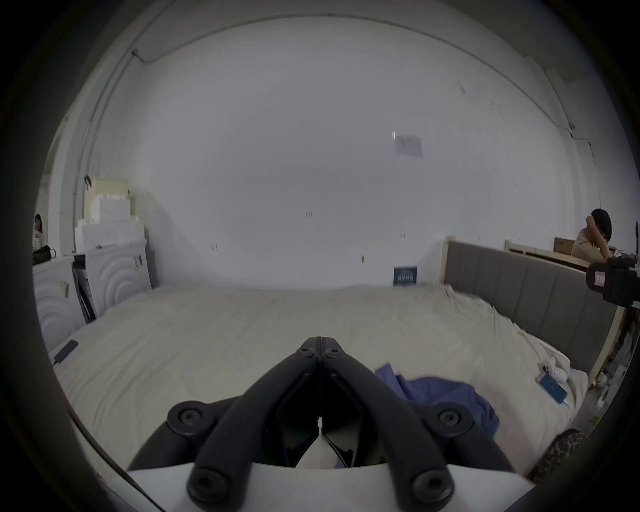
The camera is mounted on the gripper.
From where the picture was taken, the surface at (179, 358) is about 42.9cm away.
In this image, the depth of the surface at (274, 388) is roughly 6.1cm.
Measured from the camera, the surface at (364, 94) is 98.8cm away.
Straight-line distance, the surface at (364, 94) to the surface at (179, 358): 174.4cm.
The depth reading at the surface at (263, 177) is 108.3cm.
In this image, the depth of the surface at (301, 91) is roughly 97.8cm.
